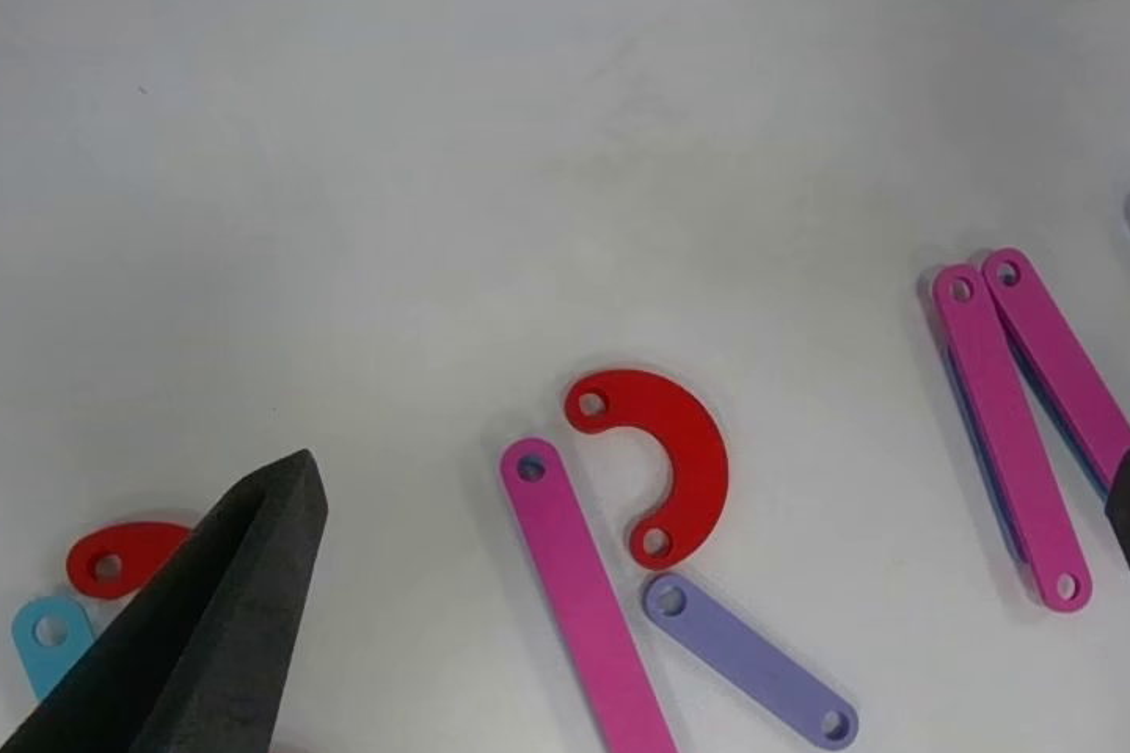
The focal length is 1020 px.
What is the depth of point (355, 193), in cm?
33.1
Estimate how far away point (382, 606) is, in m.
0.323
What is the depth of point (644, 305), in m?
0.347
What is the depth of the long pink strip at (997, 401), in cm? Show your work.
True size ~ 12.9 cm
Edge pixels: (950, 267), (1070, 610)
Size in pixels = sqrt((1070 - 950)**2 + (610 - 267)**2) = 363 px
Depth = focal length * true size / size in pixels = 1020 * 12.9 / 363 = 36.2 cm
